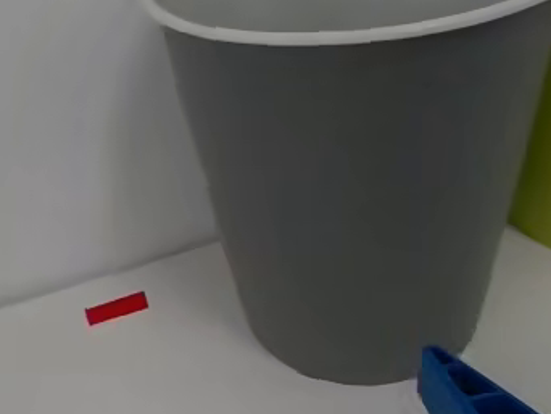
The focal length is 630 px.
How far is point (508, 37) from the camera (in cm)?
23.7
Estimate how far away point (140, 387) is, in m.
0.398
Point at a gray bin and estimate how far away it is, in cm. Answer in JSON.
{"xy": [360, 131], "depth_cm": 25.9}
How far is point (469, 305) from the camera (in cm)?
35.5
